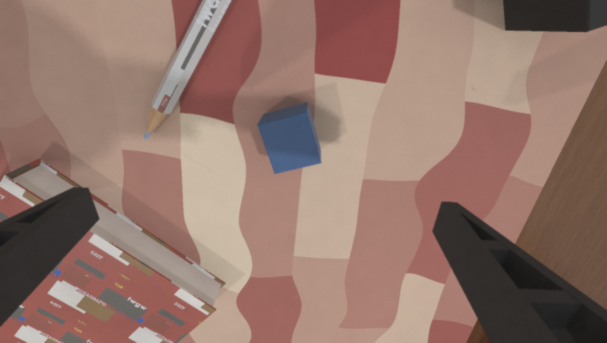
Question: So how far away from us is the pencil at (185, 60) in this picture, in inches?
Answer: 4.9

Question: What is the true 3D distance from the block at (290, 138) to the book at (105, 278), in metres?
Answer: 0.126

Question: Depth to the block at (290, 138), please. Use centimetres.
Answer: 12.6

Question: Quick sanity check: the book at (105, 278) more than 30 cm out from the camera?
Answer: Nope.

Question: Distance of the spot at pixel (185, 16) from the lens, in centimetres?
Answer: 12.4

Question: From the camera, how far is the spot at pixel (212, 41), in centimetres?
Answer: 12.8

